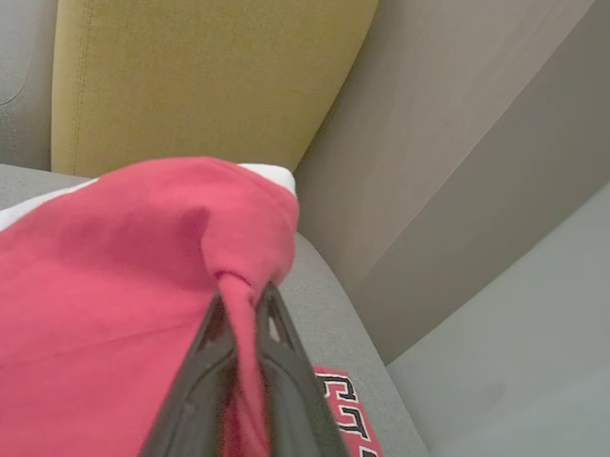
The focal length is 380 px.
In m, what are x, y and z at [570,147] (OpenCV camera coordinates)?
(0.244, -0.074, 0.396)

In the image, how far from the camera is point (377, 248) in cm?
41.3

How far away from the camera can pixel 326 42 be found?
0.411m

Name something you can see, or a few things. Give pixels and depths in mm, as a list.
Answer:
- yellow cushion (210, 57): 370 mm

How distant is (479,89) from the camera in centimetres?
34.4

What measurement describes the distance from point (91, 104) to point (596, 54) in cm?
43.3

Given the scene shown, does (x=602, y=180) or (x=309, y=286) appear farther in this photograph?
(x=602, y=180)

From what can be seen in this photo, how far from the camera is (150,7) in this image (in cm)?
32.6

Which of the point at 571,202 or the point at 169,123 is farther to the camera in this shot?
the point at 571,202

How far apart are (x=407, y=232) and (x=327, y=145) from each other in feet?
0.534

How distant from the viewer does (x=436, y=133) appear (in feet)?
1.221

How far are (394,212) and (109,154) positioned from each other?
310mm

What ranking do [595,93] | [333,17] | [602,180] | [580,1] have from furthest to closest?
[602,180], [333,17], [595,93], [580,1]

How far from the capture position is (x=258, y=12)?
0.362m

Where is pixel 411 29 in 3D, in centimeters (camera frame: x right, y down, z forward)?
(10.1, -19.3, 40.5)

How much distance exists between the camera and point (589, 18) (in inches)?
11.60

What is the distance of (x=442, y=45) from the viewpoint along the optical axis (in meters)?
0.376

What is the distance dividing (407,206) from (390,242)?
0.039 metres
